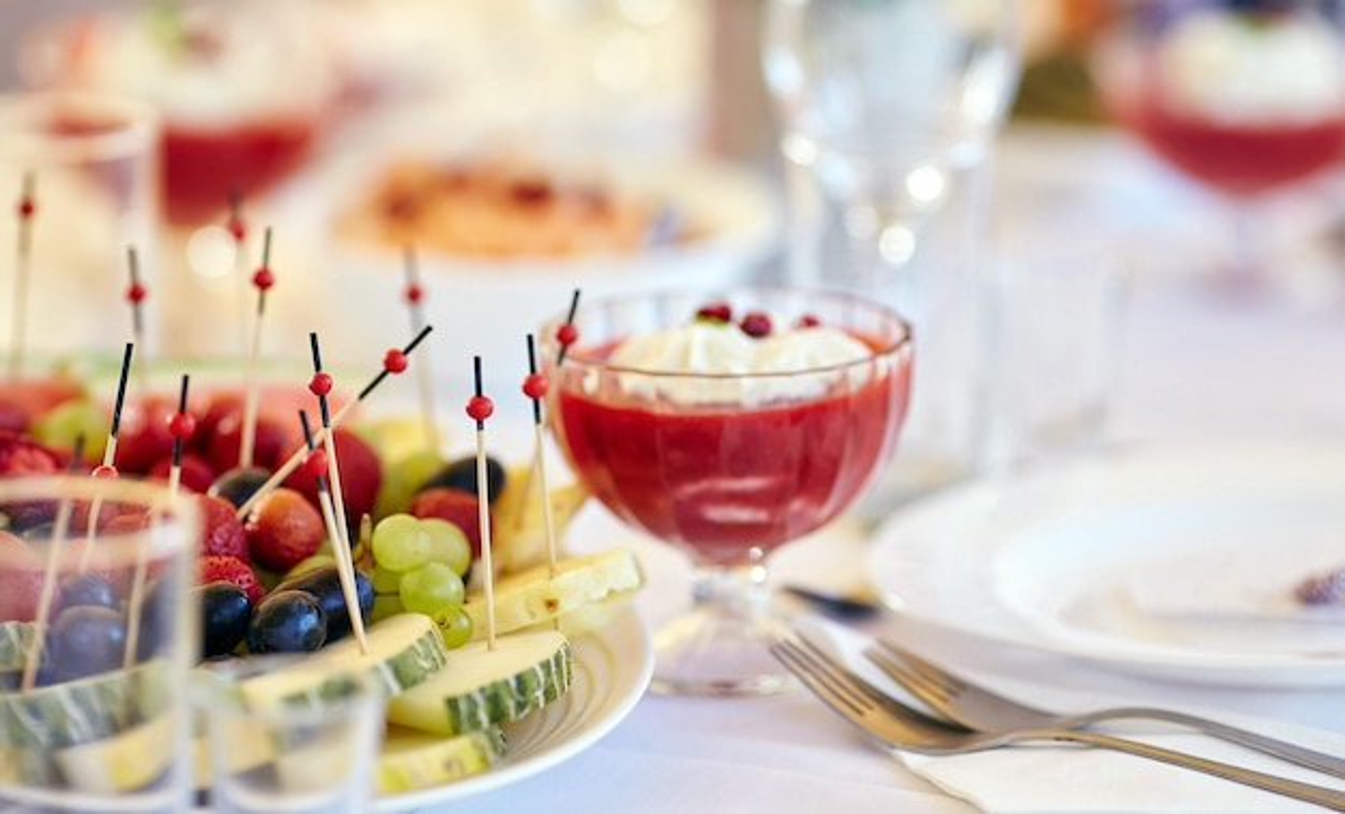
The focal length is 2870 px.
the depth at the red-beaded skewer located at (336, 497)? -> Approximately 0.765 m.
